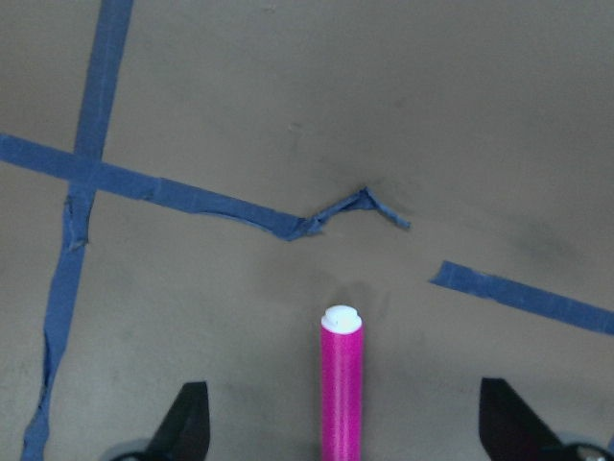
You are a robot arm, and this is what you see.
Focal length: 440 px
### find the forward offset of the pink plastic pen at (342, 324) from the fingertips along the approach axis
About 0.7 centimeters.

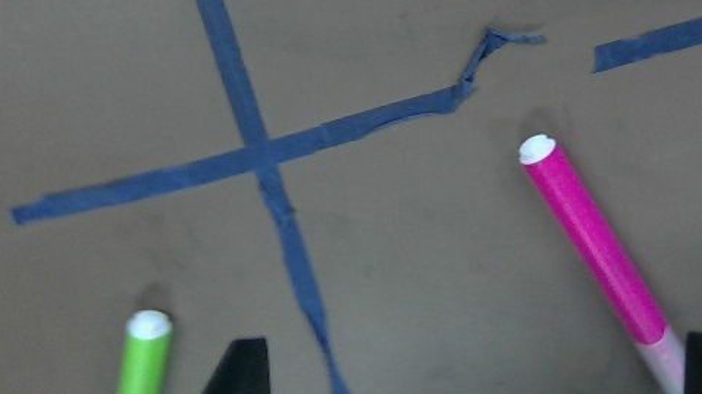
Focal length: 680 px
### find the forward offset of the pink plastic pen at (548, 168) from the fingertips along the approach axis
About 10.3 centimeters.

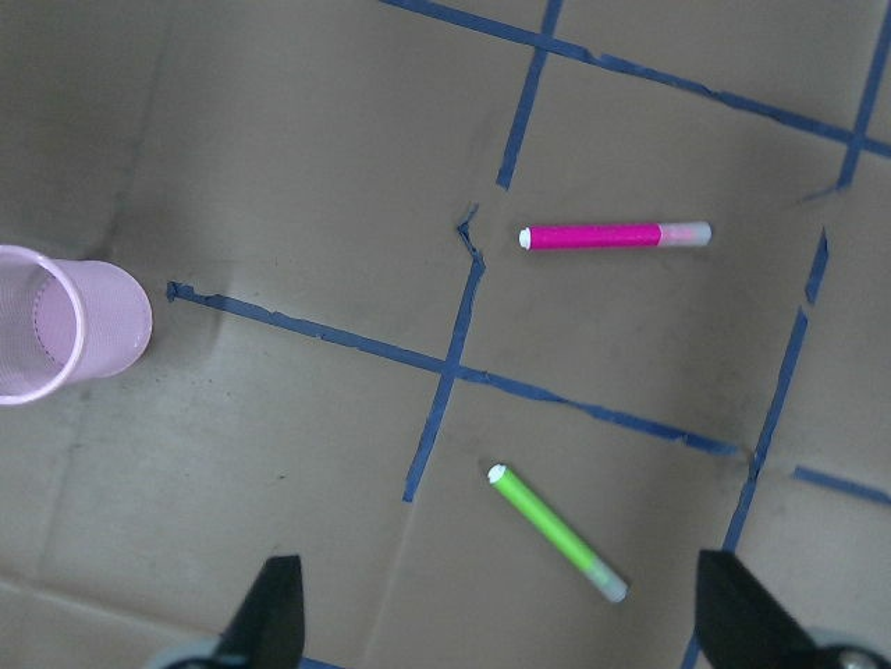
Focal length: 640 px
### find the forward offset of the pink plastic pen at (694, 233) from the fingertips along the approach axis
About 30.7 centimeters.

